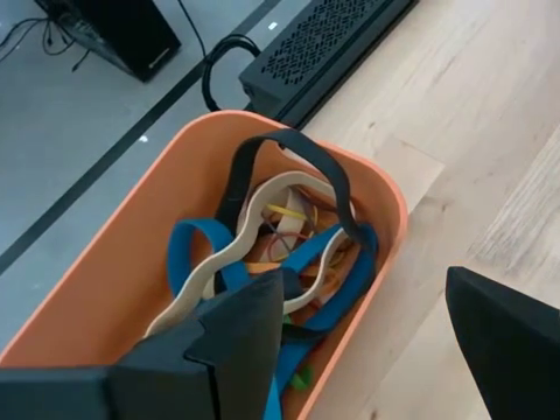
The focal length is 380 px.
**Question:** How far is the small shallow orange plastic bin at 114,252 laterally from where the fingertips are?
**Answer:** Close to 13.3 centimetres left.

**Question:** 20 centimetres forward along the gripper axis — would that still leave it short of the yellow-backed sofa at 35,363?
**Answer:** I'd need a view that shows the yellow-backed sofa, and this one doesn't.

